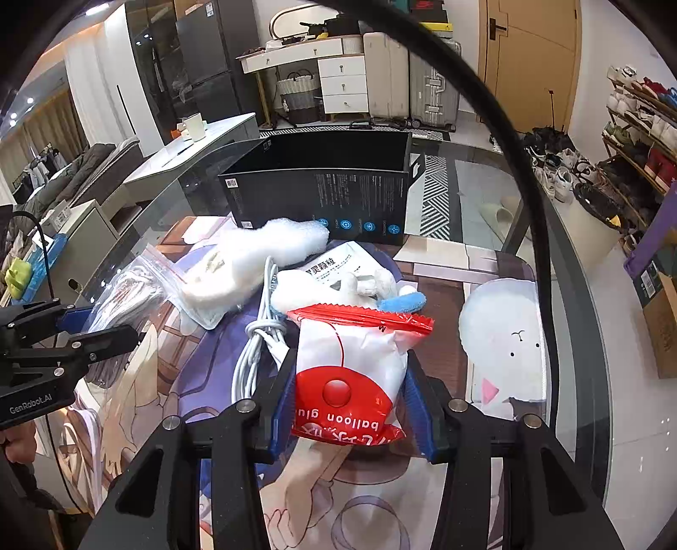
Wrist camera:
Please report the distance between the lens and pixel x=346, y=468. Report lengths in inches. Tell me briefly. Measured from the camera, pixel x=346, y=468 is 5.1 inches away.
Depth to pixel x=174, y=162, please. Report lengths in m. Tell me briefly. The distance from the camera to pixel x=174, y=162 is 0.764 meters.
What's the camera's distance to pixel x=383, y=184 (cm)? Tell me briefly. Relative to the camera, pixel x=383, y=184 sits at a depth of 18.7 centimeters.
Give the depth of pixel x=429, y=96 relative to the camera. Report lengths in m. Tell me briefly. Pixel x=429, y=96 appears at a camera distance of 1.318 meters.
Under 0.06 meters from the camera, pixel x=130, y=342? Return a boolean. False
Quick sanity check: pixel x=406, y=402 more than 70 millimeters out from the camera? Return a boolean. True
